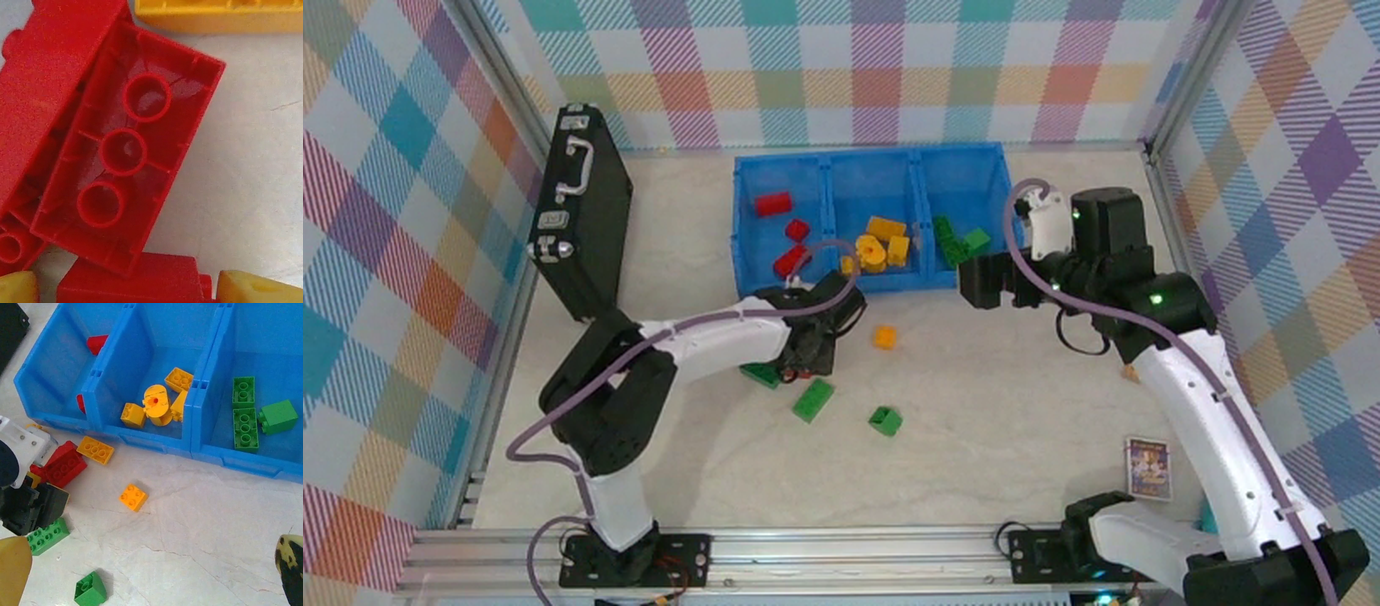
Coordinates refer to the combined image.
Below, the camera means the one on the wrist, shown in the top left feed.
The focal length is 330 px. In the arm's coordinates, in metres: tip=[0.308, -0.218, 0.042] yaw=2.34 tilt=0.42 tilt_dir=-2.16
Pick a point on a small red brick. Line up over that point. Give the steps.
Small red brick: pixel (129, 299)
Going straight down, the gripper lands at: (126, 289)
Error right in the image ~ 0.001 m
Error up in the image ~ 0.001 m
Image right, in the arm's axes = (cos(yaw), sin(yaw)) = (cos(2.34), sin(2.34)) = (-0.696, 0.718)
Image up, in the arm's axes = (-sin(yaw), cos(yaw)) = (-0.718, -0.696)
Move = error right * image right + error up * image up = 0.001 * (-0.696, 0.718) + 0.001 * (-0.718, -0.696) = (-0.001, 0.000) m
Goal = tip + move = (0.308, -0.218) + (-0.001, 0.000) = (0.307, -0.218) m
Distance to move = sqrt((-0.001)**2 + 0.000**2) = 0.001 m
Already lined up (within 0.02 m)? 0.001 < 0.02, so yes
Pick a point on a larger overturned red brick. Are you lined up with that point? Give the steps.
Larger overturned red brick: pixel (112, 154)
Going straight down, the gripper lands at: (126, 289)
Error right in the image ~ -0.004 m
Error up in the image ~ 0.037 m
Image right, in the arm's axes = (cos(yaw), sin(yaw)) = (cos(2.34), sin(2.34)) = (-0.696, 0.718)
Image up, in the arm's axes = (-sin(yaw), cos(yaw)) = (-0.718, -0.696)
Move = error right * image right + error up * image up = -0.004 * (-0.696, 0.718) + 0.037 * (-0.718, -0.696) = (-0.024, -0.029) m
Goal = tip + move = (0.308, -0.218) + (-0.024, -0.029) = (0.284, -0.247) m
Distance to move = sqrt((-0.024)**2 + (-0.029)**2) = 0.038 m
Lined up (within 0.02 m)? 0.038 >= 0.02, so no
